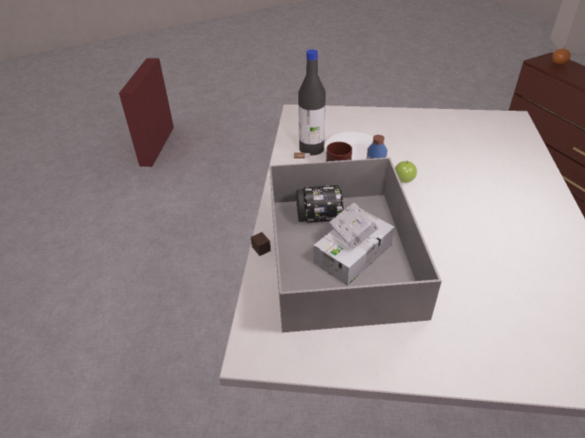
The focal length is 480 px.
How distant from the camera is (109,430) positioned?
1.570 meters

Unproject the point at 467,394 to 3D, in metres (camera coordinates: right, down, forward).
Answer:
(0.307, 0.307, 0.857)

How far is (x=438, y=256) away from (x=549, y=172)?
19.12 inches

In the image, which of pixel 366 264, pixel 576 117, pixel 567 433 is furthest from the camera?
pixel 576 117

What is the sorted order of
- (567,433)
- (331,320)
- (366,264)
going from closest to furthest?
(331,320), (366,264), (567,433)

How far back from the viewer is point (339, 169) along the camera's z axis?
47.04 inches

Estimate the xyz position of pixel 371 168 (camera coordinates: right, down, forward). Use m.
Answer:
(0.198, -0.126, 1.201)

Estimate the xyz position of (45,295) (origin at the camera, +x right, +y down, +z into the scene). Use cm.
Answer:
(-101.6, 31.6, 198.7)

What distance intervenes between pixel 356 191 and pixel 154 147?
5.613 feet

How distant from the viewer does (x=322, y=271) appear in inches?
42.15

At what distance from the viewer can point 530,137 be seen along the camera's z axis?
145.3cm

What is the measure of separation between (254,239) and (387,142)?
583 mm

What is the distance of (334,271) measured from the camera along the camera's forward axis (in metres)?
1.046

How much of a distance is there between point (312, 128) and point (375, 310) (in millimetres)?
606

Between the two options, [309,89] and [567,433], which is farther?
[567,433]

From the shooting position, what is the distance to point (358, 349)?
0.927 metres

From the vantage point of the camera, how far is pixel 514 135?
1466mm

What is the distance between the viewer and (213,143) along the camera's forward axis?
110.57 inches

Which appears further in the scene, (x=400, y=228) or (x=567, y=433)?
(x=567, y=433)

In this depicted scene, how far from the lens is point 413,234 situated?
103.2 cm

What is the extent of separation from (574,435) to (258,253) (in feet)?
3.948

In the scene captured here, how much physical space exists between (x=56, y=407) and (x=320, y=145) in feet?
4.067

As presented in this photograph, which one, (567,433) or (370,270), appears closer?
(370,270)
